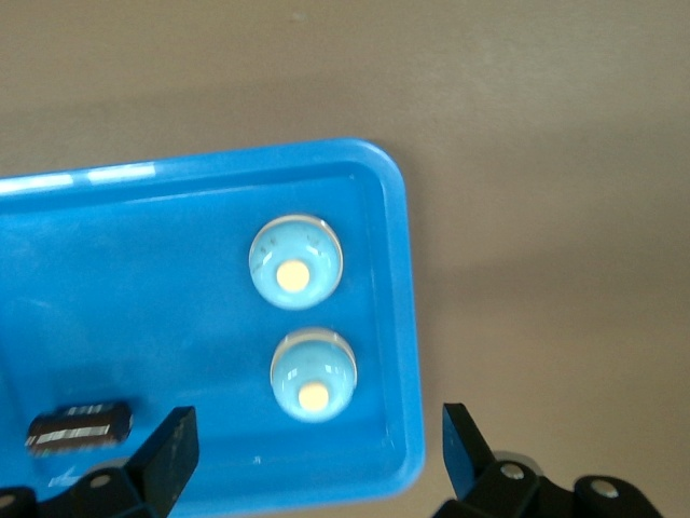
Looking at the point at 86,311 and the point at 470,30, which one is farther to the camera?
the point at 86,311

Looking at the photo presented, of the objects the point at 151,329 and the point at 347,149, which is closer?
the point at 347,149

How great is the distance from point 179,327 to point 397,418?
0.576 feet

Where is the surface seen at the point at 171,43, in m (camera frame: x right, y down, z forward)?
(-0.112, -0.139, 0.264)

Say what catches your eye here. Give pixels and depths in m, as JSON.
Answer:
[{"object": "blue tray", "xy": [401, 323], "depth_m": 0.283}]

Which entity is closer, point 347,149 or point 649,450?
point 347,149

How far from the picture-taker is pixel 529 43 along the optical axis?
270 millimetres

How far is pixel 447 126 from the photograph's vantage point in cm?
28.2

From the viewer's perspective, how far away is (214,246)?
0.964 ft

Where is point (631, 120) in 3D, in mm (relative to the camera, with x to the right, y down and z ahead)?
(195, -96, 284)

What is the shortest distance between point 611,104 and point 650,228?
0.313 feet

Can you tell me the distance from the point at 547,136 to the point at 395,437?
24.5cm

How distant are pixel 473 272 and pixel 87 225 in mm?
276

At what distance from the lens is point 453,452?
13.3 cm

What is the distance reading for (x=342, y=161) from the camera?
0.253 metres

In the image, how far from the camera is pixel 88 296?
300 mm

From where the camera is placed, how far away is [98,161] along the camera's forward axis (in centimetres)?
28.1

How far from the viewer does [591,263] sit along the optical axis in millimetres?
308
